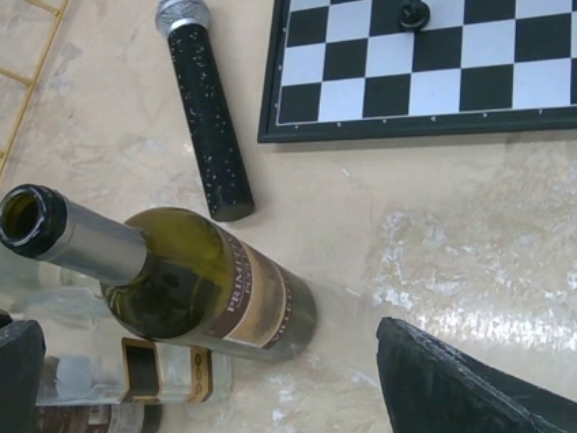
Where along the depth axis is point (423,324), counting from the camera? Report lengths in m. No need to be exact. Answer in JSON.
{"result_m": 0.44}
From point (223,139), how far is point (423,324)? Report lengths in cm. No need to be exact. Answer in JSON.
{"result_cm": 22}
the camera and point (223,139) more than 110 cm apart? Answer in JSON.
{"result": false}
